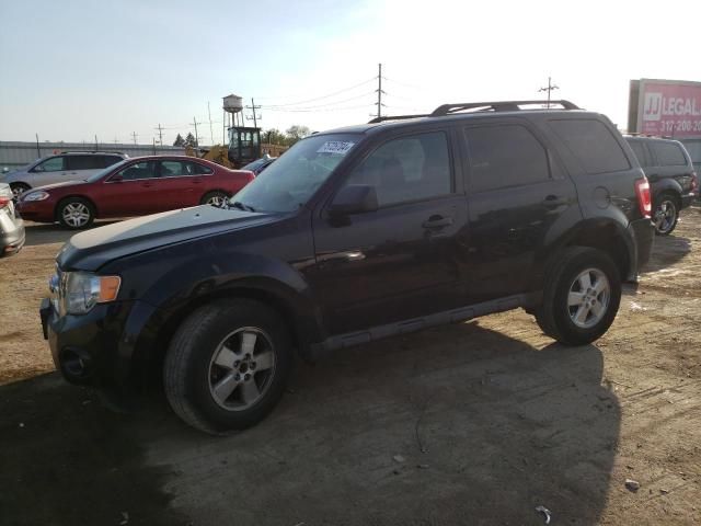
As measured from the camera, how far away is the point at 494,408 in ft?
11.5

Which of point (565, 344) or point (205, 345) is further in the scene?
point (565, 344)

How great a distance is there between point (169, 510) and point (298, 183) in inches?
85.2

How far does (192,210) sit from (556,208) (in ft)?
9.21

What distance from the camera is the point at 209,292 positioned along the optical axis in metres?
3.06

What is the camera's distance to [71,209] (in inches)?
450

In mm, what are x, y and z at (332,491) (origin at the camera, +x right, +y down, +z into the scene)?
(-90, 1140, 2688)

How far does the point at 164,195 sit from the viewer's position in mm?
11766

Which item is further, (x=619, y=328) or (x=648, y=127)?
(x=648, y=127)

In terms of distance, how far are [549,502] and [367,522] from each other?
0.87 meters

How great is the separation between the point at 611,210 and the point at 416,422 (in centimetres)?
249

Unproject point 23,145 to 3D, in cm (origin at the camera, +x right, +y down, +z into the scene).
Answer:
(-2131, -767, 3509)

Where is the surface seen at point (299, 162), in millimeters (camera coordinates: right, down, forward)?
(-386, -759, 4078)

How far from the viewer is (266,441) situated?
3.19 meters

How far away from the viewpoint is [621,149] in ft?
15.3

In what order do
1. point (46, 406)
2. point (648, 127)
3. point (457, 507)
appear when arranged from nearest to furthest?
point (457, 507) → point (46, 406) → point (648, 127)

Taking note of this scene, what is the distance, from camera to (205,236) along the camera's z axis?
318 cm

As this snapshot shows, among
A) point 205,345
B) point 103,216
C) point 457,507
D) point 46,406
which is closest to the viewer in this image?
point 457,507

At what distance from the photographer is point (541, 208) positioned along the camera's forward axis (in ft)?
13.5

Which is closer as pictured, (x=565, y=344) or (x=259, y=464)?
(x=259, y=464)

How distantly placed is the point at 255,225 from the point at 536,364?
2.42m

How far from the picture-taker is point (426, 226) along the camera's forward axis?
367 cm

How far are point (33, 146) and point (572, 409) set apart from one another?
131ft
